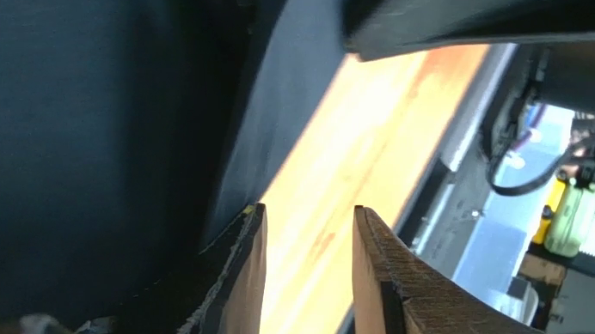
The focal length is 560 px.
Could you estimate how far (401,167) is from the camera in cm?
26.4

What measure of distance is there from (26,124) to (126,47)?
2.4 cm

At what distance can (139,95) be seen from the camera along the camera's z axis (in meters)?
0.11

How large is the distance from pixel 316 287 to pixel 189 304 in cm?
14.4

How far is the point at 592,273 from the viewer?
384.1cm

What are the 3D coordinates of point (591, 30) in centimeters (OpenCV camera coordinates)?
(8.0, -3.7, 14.7)

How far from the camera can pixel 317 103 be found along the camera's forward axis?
171 mm

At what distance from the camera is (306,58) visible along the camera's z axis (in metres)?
0.15

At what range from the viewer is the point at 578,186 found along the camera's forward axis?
12.832 feet

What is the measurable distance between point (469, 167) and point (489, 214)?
113 mm

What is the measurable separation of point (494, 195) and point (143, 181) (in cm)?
39.5

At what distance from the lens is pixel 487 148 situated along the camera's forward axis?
388 millimetres

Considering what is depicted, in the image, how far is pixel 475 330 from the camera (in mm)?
70

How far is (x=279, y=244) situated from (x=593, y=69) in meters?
0.31

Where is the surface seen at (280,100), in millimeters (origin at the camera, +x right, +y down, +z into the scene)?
(-4, -17, 147)

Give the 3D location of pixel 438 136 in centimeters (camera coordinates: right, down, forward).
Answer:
(7.6, -1.6, 29.9)

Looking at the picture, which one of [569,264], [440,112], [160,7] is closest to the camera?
[160,7]

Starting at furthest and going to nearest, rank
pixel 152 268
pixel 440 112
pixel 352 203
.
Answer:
pixel 440 112 → pixel 352 203 → pixel 152 268

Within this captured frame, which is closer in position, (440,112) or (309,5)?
(309,5)

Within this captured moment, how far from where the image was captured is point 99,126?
0.11 metres

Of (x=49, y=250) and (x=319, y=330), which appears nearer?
(x=49, y=250)

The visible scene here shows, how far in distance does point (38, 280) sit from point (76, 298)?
0.01 metres
